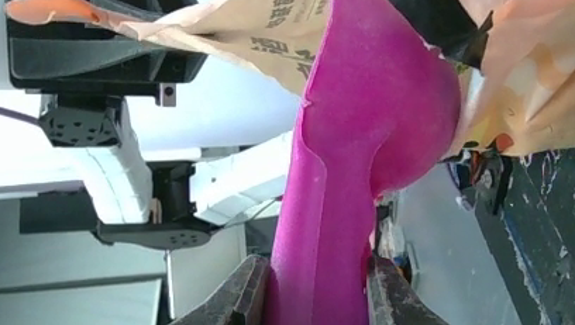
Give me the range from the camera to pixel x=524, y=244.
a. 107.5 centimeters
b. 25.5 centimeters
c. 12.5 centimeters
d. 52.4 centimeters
d
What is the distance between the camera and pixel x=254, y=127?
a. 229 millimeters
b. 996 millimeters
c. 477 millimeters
b
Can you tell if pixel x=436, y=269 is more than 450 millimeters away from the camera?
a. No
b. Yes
b
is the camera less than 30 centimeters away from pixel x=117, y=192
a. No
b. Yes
a
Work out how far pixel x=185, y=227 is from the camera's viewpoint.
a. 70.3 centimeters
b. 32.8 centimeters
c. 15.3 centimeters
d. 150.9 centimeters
a
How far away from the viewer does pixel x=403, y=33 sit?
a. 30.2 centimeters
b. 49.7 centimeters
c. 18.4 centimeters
c
